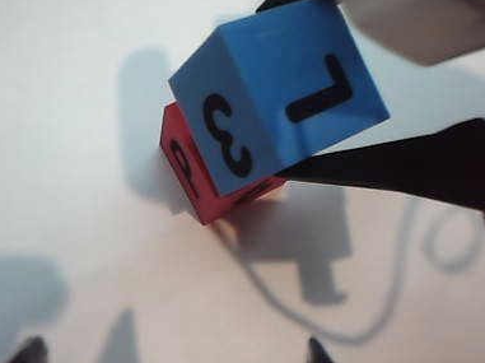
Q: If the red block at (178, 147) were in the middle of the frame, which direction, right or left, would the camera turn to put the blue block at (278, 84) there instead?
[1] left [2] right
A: 2
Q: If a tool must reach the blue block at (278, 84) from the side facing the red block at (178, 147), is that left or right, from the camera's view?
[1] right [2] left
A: 2
